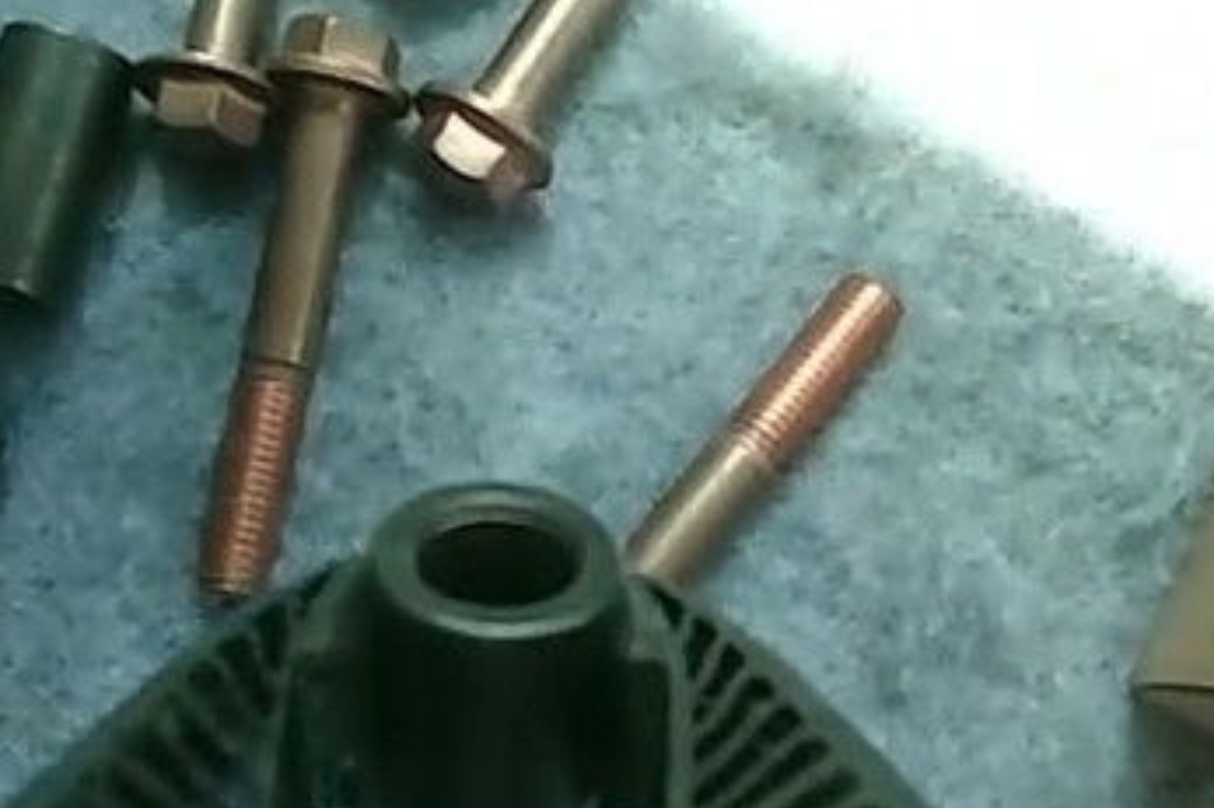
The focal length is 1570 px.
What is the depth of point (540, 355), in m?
0.207
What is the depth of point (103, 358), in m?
0.205
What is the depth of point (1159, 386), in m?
0.209
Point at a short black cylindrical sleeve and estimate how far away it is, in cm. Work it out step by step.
Pixel: (470, 778)
Edges: (362, 732), (603, 732)
Size in pixels = 603 - 362 = 241 px
True size ~ 1.8 cm
Distance from the camera = focal length * true size / size in pixels = 1570 * 1.8 / 241 = 11.7 cm
